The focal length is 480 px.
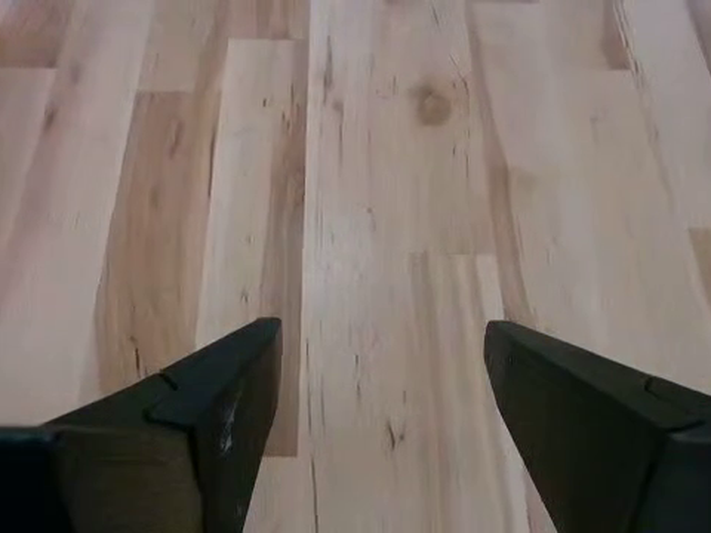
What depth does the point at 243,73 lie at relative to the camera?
25.3 centimetres

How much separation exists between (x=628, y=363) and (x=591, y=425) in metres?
0.169

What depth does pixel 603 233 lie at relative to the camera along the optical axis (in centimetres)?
23.7

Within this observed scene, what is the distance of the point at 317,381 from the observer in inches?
7.76

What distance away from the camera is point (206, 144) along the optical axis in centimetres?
23.5

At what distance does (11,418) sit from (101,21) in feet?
0.699

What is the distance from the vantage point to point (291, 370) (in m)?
0.198

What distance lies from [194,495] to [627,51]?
0.323 meters

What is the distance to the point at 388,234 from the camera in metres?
0.225

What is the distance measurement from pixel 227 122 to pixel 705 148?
0.829 feet

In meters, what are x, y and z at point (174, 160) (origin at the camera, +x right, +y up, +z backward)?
(-0.089, 0.052, -0.230)

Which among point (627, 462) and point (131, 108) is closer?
point (627, 462)

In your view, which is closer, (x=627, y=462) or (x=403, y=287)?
(x=627, y=462)

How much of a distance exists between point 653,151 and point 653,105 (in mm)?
31

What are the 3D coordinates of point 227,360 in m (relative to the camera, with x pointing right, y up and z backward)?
(-0.022, -0.016, -0.080)

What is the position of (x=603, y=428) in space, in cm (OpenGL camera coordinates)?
(3.4, -2.2, -6.7)

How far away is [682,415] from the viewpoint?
0.062m

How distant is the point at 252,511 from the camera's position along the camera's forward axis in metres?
0.176

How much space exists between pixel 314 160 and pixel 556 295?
0.130 meters

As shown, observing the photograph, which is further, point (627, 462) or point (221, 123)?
point (221, 123)

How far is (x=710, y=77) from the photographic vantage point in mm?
282
